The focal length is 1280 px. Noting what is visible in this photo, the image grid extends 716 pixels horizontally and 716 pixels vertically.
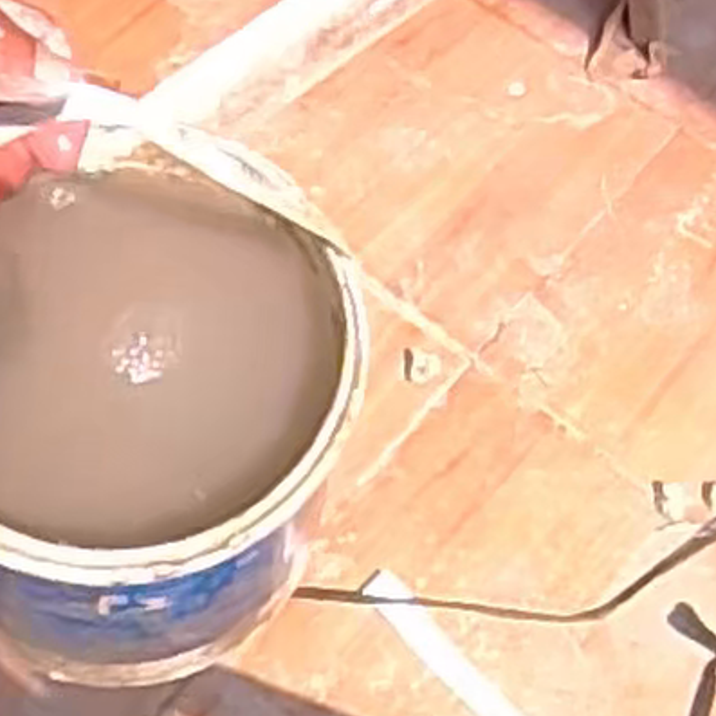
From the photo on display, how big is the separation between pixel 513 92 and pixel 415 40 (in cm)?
12.9

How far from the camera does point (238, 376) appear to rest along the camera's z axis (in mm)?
509

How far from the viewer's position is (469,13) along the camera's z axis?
4.773 feet

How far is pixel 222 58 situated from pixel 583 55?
2.218 feet

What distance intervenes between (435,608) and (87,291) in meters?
0.753

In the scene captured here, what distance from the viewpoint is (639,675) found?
1.160 meters

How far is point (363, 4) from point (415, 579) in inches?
21.48

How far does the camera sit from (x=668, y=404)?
1264mm

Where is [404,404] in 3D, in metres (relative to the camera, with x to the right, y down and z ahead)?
(0.047, 0.044, 1.275)

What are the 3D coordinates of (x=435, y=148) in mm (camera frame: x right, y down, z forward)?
(86, -232, 1398)

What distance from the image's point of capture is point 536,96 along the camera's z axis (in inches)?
55.72

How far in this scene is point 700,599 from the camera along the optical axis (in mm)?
1177

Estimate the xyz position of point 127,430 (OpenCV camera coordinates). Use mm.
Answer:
(-86, 26, 497)

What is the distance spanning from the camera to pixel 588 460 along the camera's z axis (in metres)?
1.246

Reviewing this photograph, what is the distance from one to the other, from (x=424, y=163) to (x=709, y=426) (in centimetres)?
41.7

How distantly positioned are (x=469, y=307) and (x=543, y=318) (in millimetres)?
77

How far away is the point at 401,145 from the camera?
1397mm

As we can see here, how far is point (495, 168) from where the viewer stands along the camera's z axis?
138.6 cm
